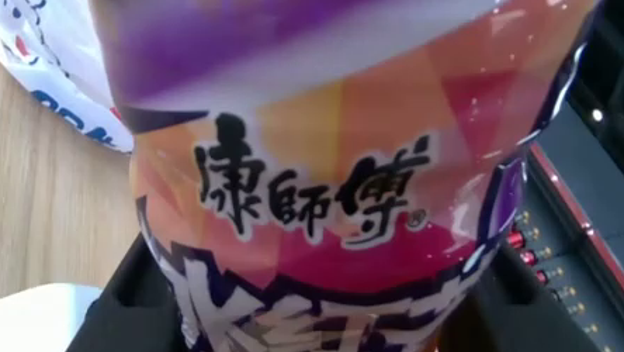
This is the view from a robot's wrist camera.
Q1. So how far is point (368, 299) from point (368, 311) (cm)?
A1. roughly 0.3 centimeters

Q2. is the camera less than 3 centimeters away from point (212, 276)
A2. No.

Q3. How far into the scene is point (354, 142), counting from the camera (cm)?
A3. The camera is 5.4 centimeters from point (354, 142).

Q4. From the camera's point of view, is point (368, 311) more than 20 centimeters away?
A4. No.

Q5. From this vantage point, how far off is point (368, 299) (cm)?
A5. Maybe 6.6 centimeters.

Q6. How far off is point (404, 227) from point (212, 276) (cm)?
A6. Roughly 2.7 centimeters.

Q7. Let me know the depth of point (404, 227). In cm, please.
A7. Close to 6.1 centimeters.

